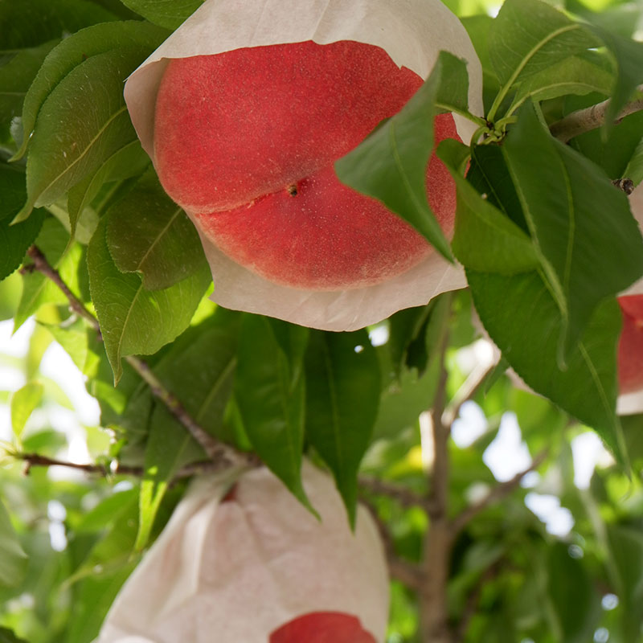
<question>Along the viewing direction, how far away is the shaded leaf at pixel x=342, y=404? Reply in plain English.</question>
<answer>18.2 inches from the camera.</answer>
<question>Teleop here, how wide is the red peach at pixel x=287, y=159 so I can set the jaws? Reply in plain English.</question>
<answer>It measures about 3.4 inches.</answer>
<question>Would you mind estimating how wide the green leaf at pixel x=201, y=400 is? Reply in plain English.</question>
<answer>Somewhere near 1.2 inches.</answer>
